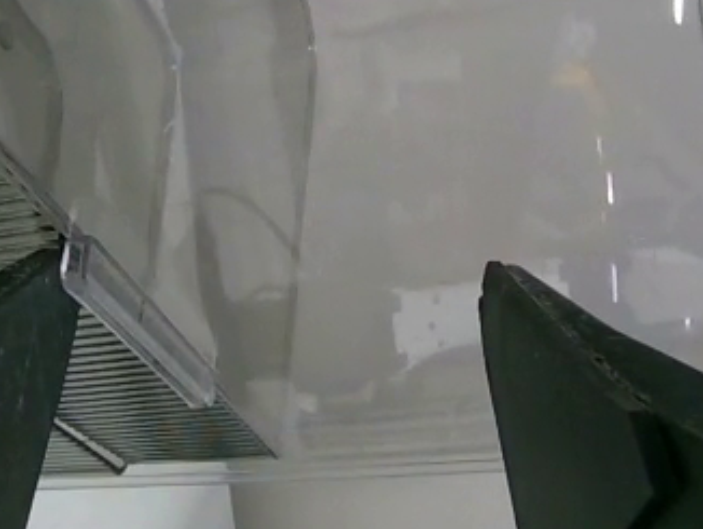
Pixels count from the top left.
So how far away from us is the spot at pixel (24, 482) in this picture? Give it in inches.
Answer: 5.0 in
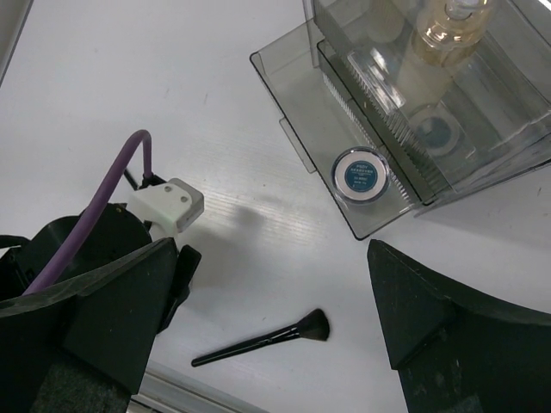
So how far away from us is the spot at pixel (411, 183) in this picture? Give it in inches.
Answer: 15.1 in
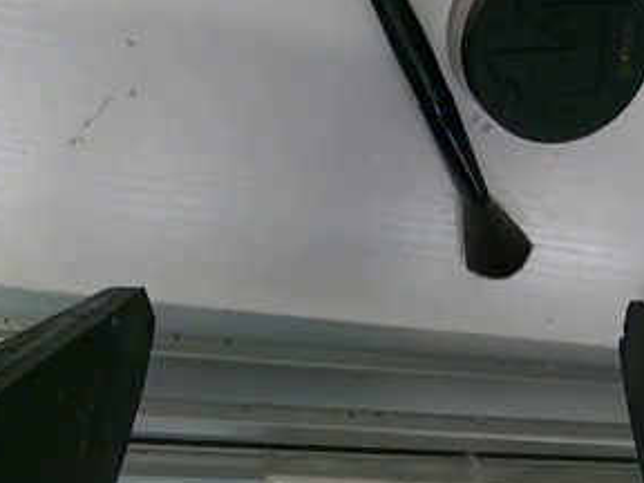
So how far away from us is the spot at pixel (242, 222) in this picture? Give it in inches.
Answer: 12.0 in
